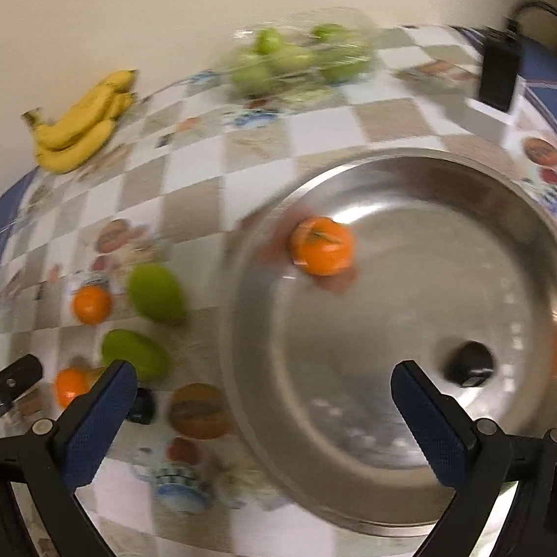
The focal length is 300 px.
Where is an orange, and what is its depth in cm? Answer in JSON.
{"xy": [321, 243], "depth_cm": 17.6}
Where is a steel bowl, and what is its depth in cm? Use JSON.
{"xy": [458, 256], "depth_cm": 17.3}
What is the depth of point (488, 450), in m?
0.050
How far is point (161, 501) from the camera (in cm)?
16.9
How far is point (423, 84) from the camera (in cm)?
24.1
